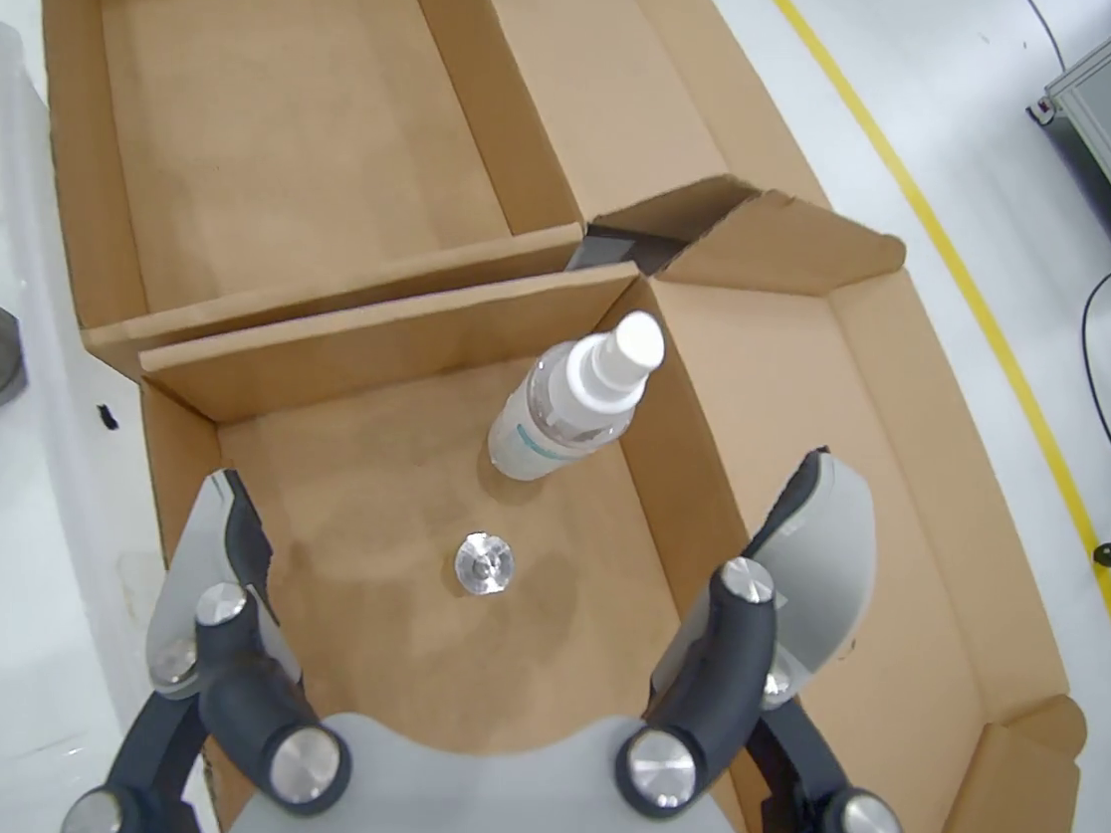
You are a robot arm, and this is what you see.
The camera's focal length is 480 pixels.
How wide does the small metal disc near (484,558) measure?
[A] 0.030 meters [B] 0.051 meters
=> [A] 0.030 meters
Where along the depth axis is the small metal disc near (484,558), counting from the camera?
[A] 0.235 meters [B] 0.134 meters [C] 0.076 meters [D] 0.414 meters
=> [A] 0.235 meters
